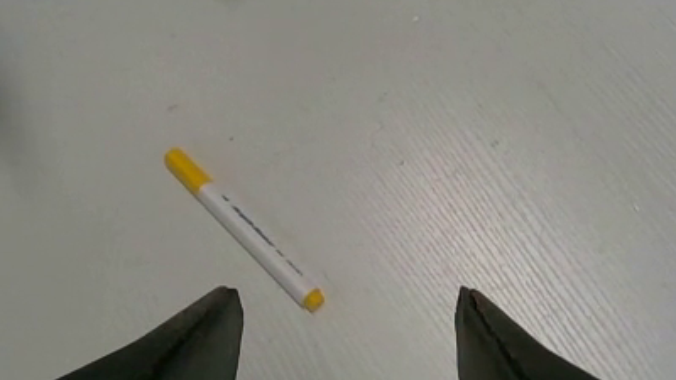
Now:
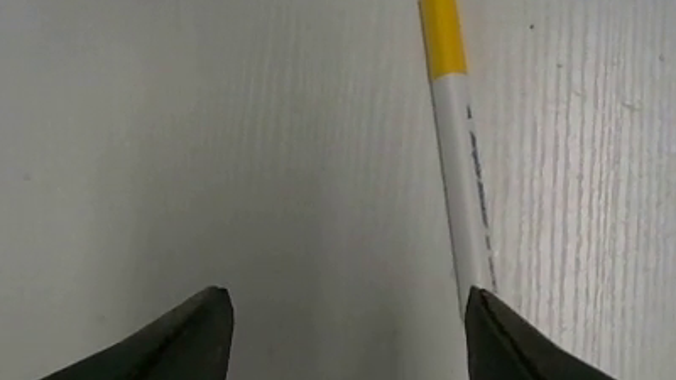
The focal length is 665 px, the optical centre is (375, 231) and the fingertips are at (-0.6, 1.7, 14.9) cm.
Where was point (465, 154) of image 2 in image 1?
[237, 218]
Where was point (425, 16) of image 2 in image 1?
[171, 167]
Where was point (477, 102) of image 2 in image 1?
[227, 191]
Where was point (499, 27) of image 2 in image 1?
[214, 150]
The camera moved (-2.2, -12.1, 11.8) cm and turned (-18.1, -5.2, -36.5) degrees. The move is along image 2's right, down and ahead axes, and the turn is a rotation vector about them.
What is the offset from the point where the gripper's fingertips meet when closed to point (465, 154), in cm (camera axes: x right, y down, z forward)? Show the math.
Same point in image 1: (237, 218)
Lens distortion: small
With the camera's turn undone = (237, 218) rotated by (18.1, 5.2, 36.5) degrees = (392, -53)
Parallax in y = -53 - 154 = -207 px
Pixels from centre = -53 - 231 = -284 px
Depth = (focal length × move down - pixels from centre × move ahead) / parallax = (665 × (-12.1) - (-284) × 11.8) / (-207) = (-8046.5 - (-3351.2)) / (-207) = -4695.3 / (-207) = 22.7 cm
Right of the camera = (x - centre x) × depth / focal length = (465 - 375) × 22.7 / 665 = 3.1 cm
Down from the camera = (y - centre y) × depth / focal length = (154 - 231) × 22.7 / 665 = -2.6 cm
From the fingertips = (right, down, depth) - fingertips = (3.1, -2.6, 22.7) - (-0.6, 1.7, 14.9) = (3.7, -4.3, 7.8) cm
Would the fingertips close on that exact spot? no
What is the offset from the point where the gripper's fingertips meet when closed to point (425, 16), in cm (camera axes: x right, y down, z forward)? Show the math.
Same point in image 1: (171, 167)
Lens distortion: small
With the camera's turn undone = (171, 167) rotated by (18.1, 5.2, 36.5) degrees = (367, -146)
Parallax in y = -146 - 16 = -162 px
Pixels from centre = -146 - 231 = -377 px
Depth = (focal length × move down - pixels from centre × move ahead) / parallax = (665 × (-12.1) - (-377) × 11.8) / (-162) = (-8046.5 - (-4448.6)) / (-162) = -3597.9 / (-162) = 22.2 cm
Right of the camera = (x - centre x) × depth / focal length = (425 - 375) × 22.2 / 665 = 1.7 cm
Down from the camera = (y - centre y) × depth / focal length = (16 - 231) × 22.2 / 665 = -7.2 cm
From the fingertips = (right, down, depth) - fingertips = (1.7, -7.2, 22.2) - (-0.6, 1.7, 14.9) = (2.3, -8.9, 7.3) cm
Would the fingertips close on that exact spot? no
